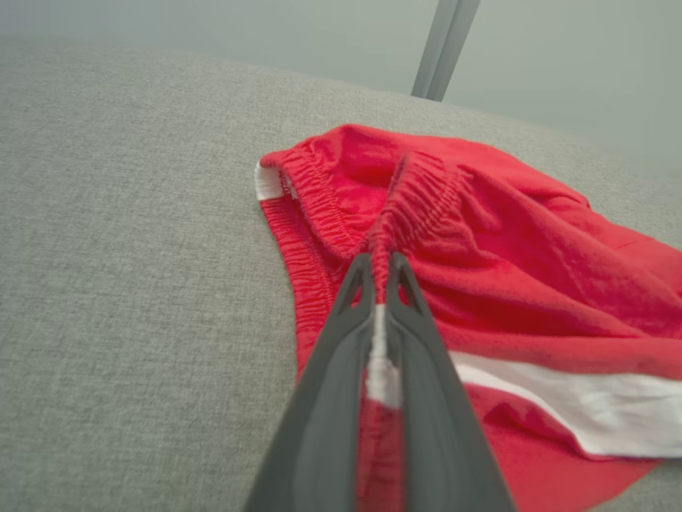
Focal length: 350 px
Identify whichever of the spot at column 190, row 348 and the spot at column 188, row 95 lies farther from the camera. Answer in a sentence. -> The spot at column 188, row 95 is more distant.
Identify whichever of the spot at column 357, row 150 and the garment at column 518, row 284 lies farther from the camera. Answer in a sentence. -> The spot at column 357, row 150 is more distant.
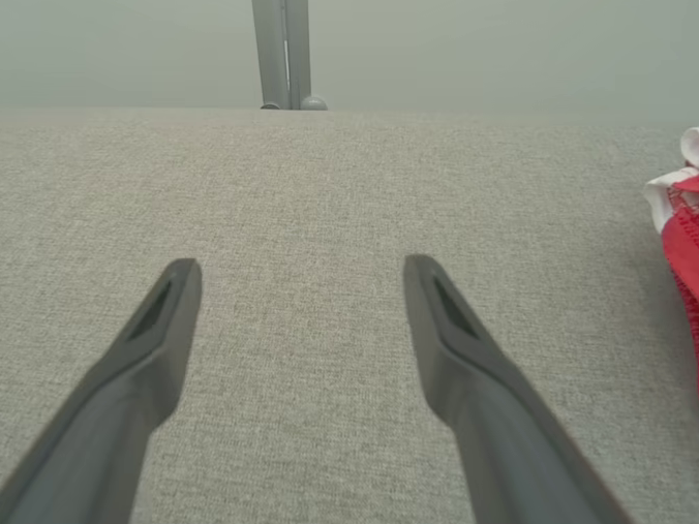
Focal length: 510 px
Identify whichever of the spot at column 558, row 455 and the spot at column 457, row 501 lies farther from the camera. Answer in a sentence. -> The spot at column 457, row 501 is more distant.
Identify whichever of the spot at column 435, row 145 and the spot at column 481, row 84 lies farther from the camera. Answer in a sentence. -> The spot at column 481, row 84 is more distant.
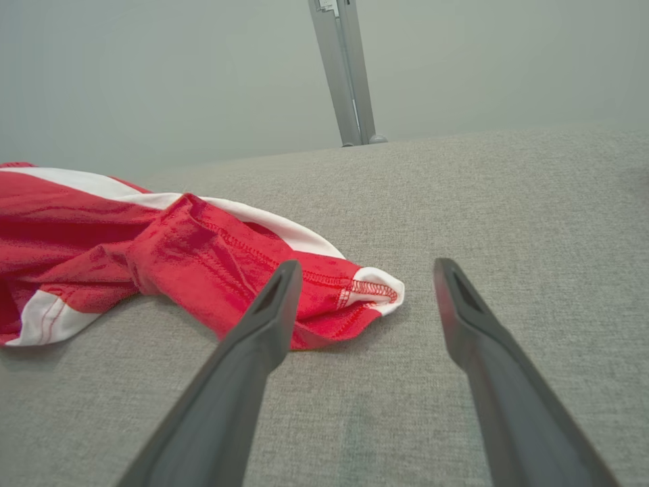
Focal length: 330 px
Identify whichever of the spot at column 228, row 416 and the spot at column 566, row 63 lies farther from the camera. Answer in a sentence. -> The spot at column 566, row 63 is more distant.
Identify whichever of the spot at column 319, row 350 and the spot at column 83, row 107 lies farther from the camera. Answer in a sentence. -> The spot at column 83, row 107 is more distant.
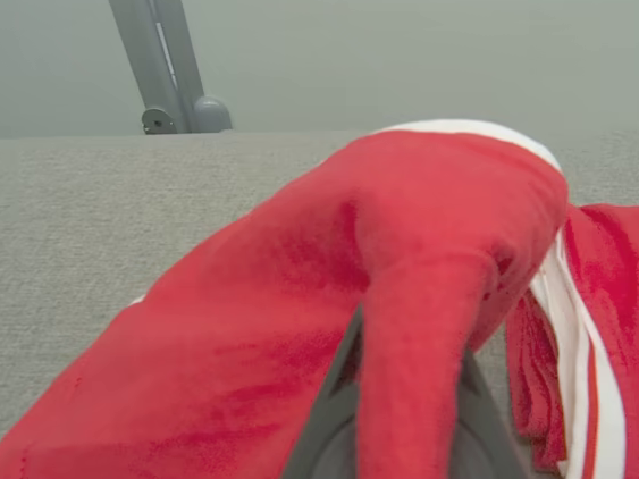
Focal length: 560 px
Identify whichever of the spot at column 38, row 359 and the slanted grey metal strut at column 141, row 16 lies farther from the camera. Answer in a sentence. -> The slanted grey metal strut at column 141, row 16 is more distant.
Identify whichever of the spot at column 499, row 77 and the spot at column 516, row 377 lies farther from the camera. Answer in a sentence. -> The spot at column 499, row 77 is more distant.
